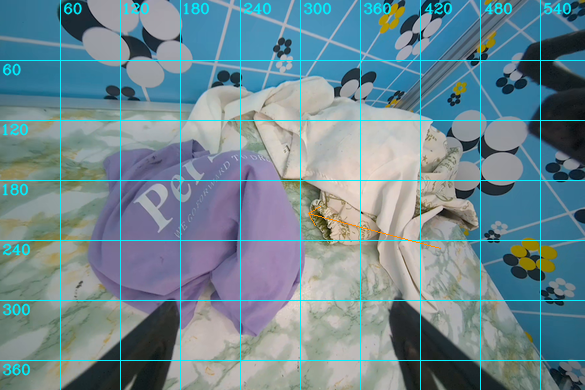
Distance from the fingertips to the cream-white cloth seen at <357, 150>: 36.6 cm.
